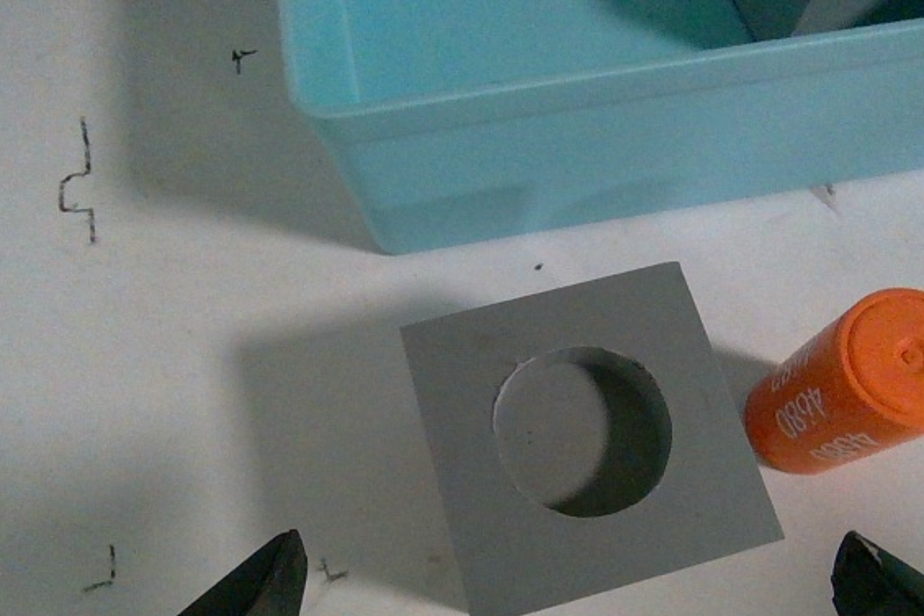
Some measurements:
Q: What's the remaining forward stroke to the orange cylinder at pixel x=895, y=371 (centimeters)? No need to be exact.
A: 9 centimeters.
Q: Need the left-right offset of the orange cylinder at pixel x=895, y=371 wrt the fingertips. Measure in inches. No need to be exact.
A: Right: 4 inches.
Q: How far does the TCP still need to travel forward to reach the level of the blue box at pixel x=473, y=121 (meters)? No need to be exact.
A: 0.14 meters.
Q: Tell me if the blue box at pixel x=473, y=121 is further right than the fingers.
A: Nope.
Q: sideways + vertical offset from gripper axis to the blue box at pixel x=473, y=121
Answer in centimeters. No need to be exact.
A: Left: 2 centimeters, then up: 4 centimeters.
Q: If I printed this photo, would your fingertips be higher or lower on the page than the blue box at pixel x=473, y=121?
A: Lower.
